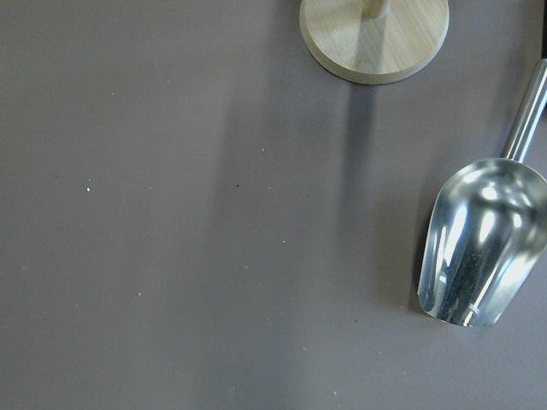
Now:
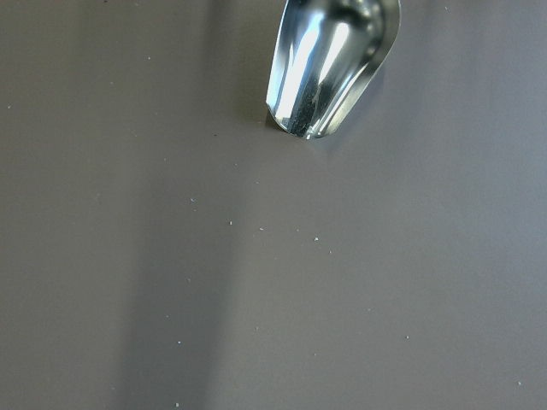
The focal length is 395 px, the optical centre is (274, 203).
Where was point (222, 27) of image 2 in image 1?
[357, 207]
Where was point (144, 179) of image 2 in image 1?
[282, 369]
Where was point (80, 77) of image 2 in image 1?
[213, 258]
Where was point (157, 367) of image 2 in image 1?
out of view
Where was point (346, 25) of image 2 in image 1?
[494, 213]
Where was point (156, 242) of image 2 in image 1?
out of view
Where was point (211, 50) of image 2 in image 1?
[347, 230]
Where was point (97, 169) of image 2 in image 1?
[231, 357]
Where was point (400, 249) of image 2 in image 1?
out of view
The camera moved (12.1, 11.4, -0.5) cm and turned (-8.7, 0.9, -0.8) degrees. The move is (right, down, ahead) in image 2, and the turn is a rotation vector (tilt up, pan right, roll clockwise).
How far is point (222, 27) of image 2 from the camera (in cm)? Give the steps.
In image 1: (357, 207)
Lens distortion: small
Corrected for the turn = (357, 207) rotated by (8.7, -0.9, 0.8) degrees = (352, 148)
Parallax in x = 352 - 222 = 130 px
Pixels from centre = 352 - 274 = 78 px
Depth = (focal length · move right - pixels from centre · move ahead) / parallax = (395 · 12.1 - 78 · (-0.5)) / 130 = (4779.5 - (-39)) / 130 = 4818.5 / 130 = 37.1 cm
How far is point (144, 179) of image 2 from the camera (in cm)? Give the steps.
In image 1: (282, 369)
Lens distortion: small
Corrected for the turn = (282, 369) rotated by (8.7, -0.9, 0.8) degrees = (274, 302)
Parallax in x = 274 - 144 = 130 px
Pixels from centre = 274 - 274 = 0 px
Depth = (focal length · move right - pixels from centre · move ahead) / parallax = (395 · 12.1 - 0 · (-0.5)) / 130 = (4779.5 - 0) / 130 = 4779.5 / 130 = 36.8 cm
